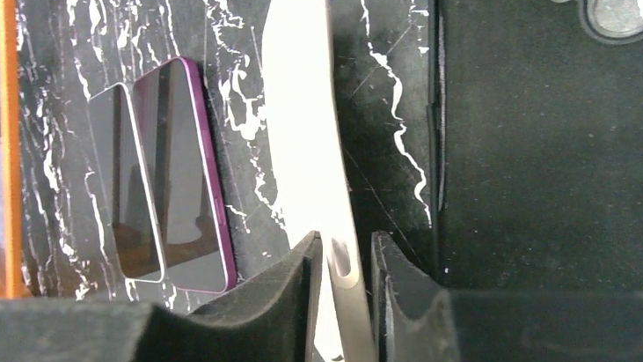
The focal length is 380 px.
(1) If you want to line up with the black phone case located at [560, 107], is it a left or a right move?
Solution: Pretty sure it's right.
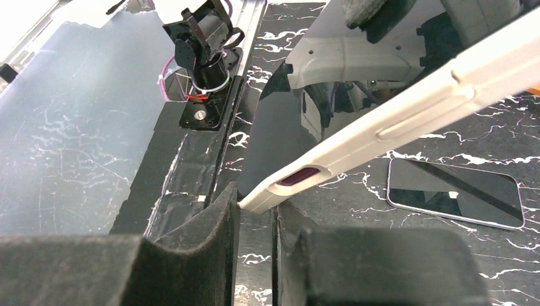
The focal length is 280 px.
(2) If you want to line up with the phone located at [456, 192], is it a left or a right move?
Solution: Pretty sure it's right.
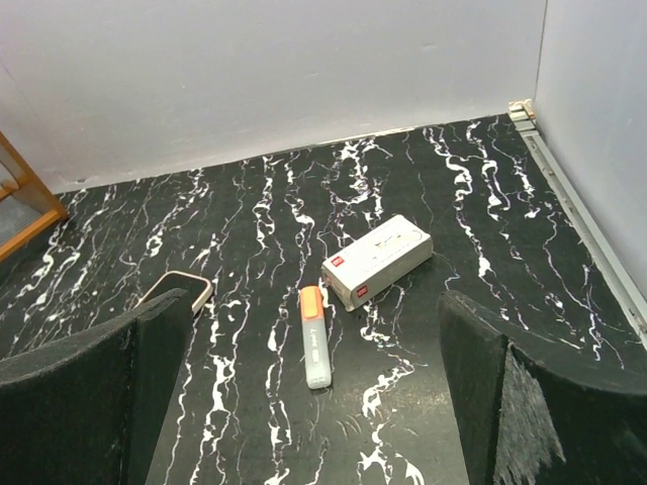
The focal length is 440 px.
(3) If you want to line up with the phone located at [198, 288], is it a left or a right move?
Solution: Pretty sure it's left.
